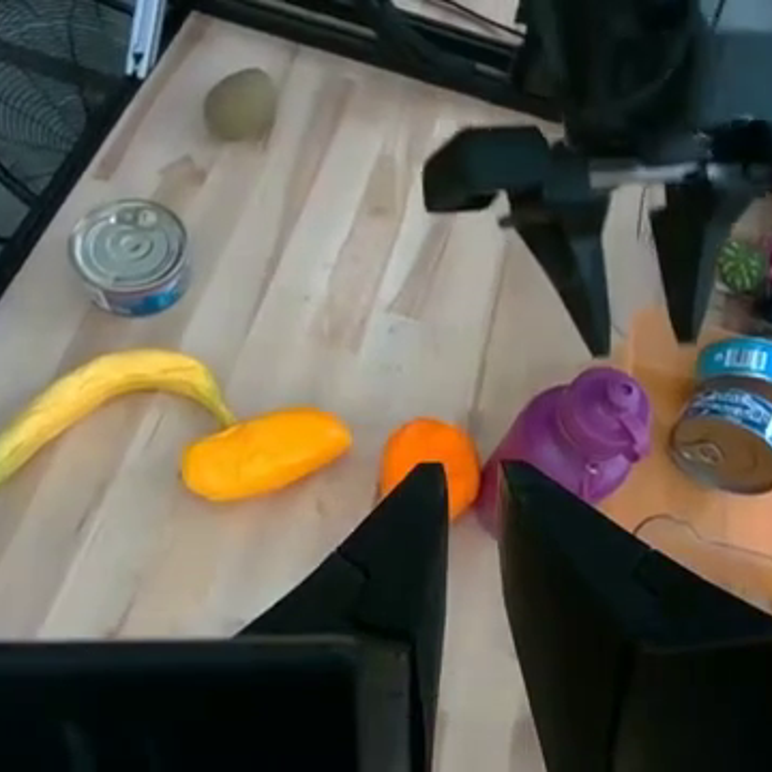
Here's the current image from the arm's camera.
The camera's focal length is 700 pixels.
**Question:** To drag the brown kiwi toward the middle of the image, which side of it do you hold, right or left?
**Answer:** Right

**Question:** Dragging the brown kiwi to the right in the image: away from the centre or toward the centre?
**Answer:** Toward the centre

